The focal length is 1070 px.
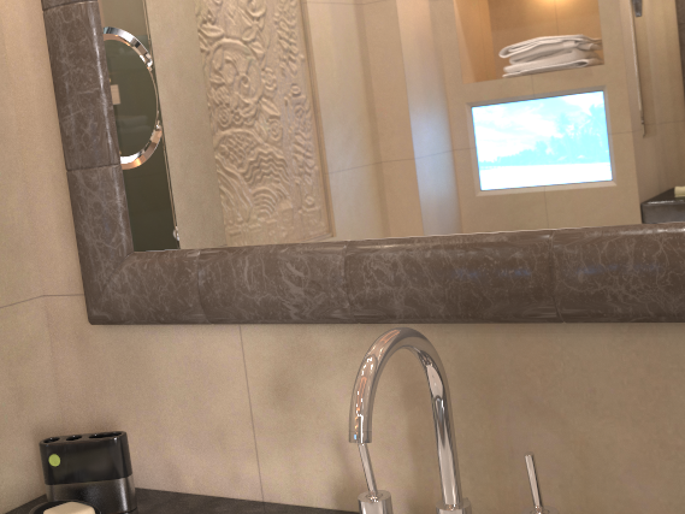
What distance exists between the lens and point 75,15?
1.39m

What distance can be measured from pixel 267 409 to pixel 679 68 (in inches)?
26.2

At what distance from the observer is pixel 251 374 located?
54.8 inches

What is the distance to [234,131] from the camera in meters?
1.32

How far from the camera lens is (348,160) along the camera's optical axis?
1240 mm

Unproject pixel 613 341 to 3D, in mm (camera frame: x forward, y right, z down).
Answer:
(1140, 283, 88)

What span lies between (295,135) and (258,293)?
0.20m

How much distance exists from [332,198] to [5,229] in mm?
533

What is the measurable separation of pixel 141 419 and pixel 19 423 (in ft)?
0.59

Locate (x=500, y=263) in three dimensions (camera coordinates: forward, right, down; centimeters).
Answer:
(115, 17, 1)

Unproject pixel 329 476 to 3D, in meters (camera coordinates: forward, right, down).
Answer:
(1.36, -0.02, 0.28)

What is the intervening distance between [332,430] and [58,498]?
1.30 ft

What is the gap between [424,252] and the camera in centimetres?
119

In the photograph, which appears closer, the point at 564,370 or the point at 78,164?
the point at 564,370

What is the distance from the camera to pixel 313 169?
1.27 m

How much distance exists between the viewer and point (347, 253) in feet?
4.09

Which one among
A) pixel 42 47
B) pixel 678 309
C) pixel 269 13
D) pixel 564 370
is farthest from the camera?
pixel 42 47

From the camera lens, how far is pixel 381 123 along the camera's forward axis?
121 centimetres

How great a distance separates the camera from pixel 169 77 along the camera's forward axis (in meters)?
1.35

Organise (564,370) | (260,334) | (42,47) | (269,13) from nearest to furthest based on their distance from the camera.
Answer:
(564,370)
(269,13)
(260,334)
(42,47)

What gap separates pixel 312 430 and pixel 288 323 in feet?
0.48

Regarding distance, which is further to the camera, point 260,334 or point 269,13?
point 260,334

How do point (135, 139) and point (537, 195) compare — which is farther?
point (135, 139)
